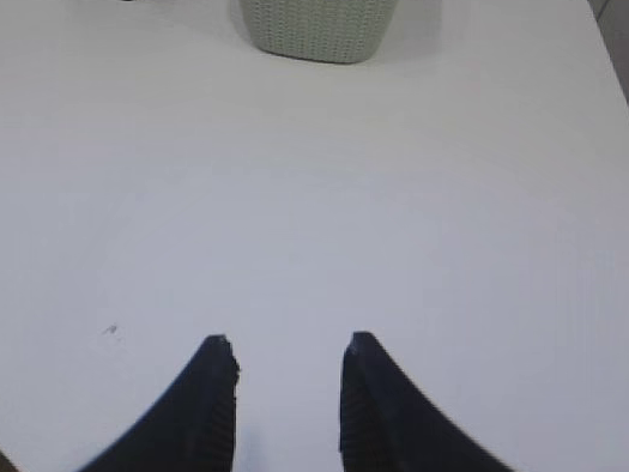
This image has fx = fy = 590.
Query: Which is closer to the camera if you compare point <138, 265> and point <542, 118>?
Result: point <138, 265>
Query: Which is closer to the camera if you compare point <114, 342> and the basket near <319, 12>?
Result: point <114, 342>
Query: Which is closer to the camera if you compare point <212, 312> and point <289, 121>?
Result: point <212, 312>
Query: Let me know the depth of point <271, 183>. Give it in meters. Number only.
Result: 0.447
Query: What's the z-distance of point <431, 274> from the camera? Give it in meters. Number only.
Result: 0.407
